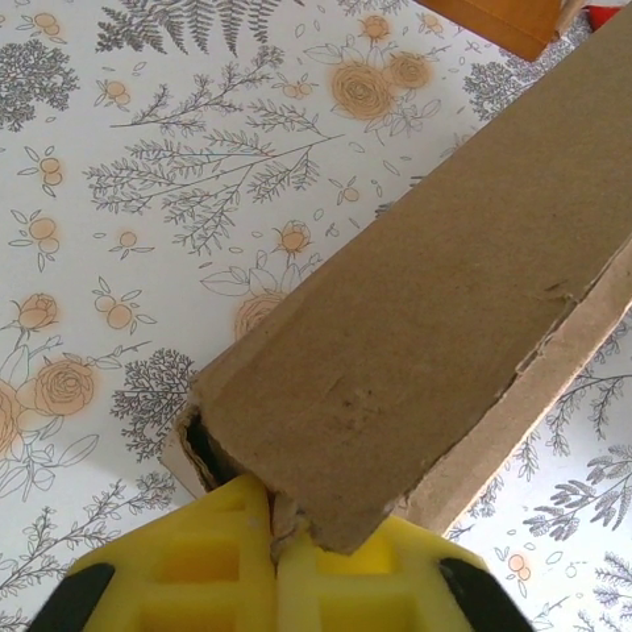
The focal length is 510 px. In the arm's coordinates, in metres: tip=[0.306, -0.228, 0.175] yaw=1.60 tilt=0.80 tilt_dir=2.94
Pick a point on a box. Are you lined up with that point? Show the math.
Box: pixel (390, 385)
Where the gripper would land if lowered vertically: (277, 504)
Error right in the image ≈ 0.011 m
Error up in the image ≈ 0.017 m
Image right, in the arm's axes = (cos(yaw), sin(yaw)) = (cos(1.60), sin(1.60)) = (-0.029, 1.000)
Image up, in the arm's axes = (-sin(yaw), cos(yaw)) = (-1.000, -0.029)
Move = error right × image right + error up × image up = 0.011 × (-0.029, 1.000) + 0.017 × (-1.000, -0.029) = (-0.017, 0.011) m
Target = tip + move = (0.306, -0.228) + (-0.017, 0.011) = (0.289, -0.217) m
Length of the move = √((-0.017)² + 0.011²) = 0.02025 m
Lined up (within 0.02 m)? 0.02025 ≥ 0.02, so no
